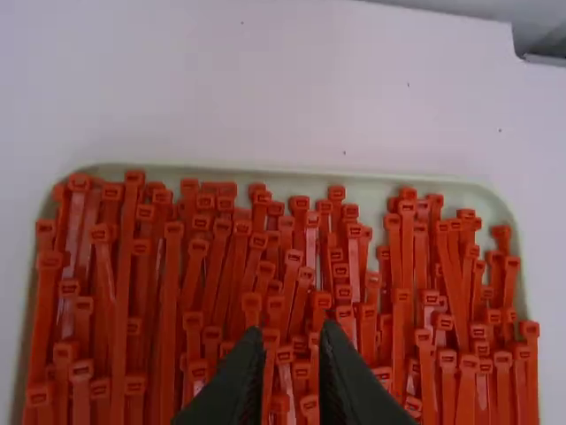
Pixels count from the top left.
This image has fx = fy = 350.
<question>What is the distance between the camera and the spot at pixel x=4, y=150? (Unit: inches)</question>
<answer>Approximately 6.7 inches.</answer>
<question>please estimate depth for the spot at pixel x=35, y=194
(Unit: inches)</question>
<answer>The camera is 6.6 inches from the spot at pixel x=35, y=194.</answer>
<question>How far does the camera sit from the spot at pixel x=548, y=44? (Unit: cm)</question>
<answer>Looks like 26.5 centimeters.</answer>
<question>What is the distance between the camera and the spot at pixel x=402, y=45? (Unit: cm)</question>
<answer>23.0 centimeters or so.</answer>
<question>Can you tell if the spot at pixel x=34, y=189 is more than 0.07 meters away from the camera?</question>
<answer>Yes.</answer>
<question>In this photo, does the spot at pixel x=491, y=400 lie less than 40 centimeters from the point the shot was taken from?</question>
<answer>Yes.</answer>
